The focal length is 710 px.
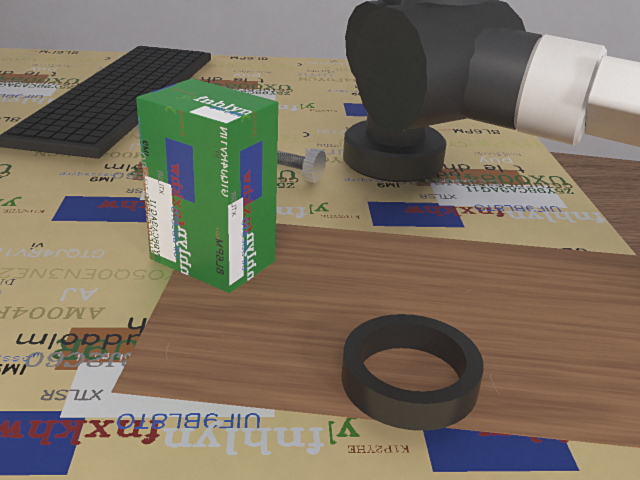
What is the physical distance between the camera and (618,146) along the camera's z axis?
9.685ft

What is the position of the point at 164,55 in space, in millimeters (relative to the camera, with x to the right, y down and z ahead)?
(-254, -301, 1164)

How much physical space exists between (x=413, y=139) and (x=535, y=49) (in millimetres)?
320

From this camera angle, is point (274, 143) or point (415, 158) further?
point (415, 158)

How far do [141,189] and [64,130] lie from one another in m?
0.167

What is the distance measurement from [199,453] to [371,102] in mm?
295

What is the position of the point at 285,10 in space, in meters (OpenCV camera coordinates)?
(-0.141, -0.935, 2.901)

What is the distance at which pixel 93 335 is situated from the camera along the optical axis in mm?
552

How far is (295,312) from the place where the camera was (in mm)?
590

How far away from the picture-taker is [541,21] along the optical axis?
2.763 meters

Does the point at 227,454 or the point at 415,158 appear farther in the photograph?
the point at 415,158

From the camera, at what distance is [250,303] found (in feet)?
1.964

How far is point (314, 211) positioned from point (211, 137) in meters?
0.223

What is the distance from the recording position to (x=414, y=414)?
0.473m

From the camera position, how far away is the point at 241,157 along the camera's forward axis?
562 millimetres

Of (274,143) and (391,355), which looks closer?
(391,355)

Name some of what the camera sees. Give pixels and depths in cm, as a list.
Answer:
- box (210, 180): 56.6 cm

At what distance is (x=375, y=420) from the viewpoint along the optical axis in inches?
19.17
